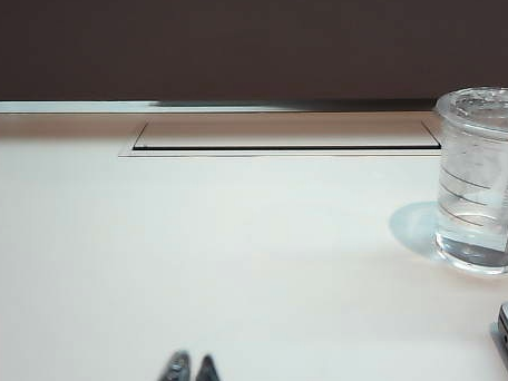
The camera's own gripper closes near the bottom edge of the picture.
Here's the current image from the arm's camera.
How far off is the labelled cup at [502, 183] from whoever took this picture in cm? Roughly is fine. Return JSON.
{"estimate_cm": 36}

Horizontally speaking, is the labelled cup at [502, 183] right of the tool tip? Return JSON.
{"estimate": true}

